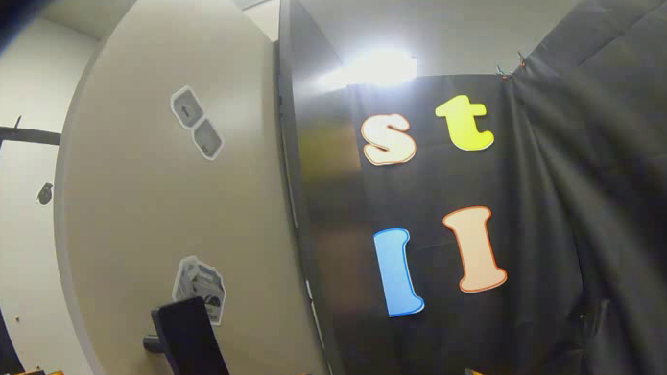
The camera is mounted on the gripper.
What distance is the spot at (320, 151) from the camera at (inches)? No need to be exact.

16 inches, roughly.

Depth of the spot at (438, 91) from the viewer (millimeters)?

I'd say 1152 millimeters.

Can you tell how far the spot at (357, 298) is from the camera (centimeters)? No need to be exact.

Somewhere near 39 centimeters.

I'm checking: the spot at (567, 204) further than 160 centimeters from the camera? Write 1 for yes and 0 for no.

0

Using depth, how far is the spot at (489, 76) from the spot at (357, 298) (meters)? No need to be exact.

~1.26 meters

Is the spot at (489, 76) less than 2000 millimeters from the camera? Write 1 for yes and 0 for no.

1

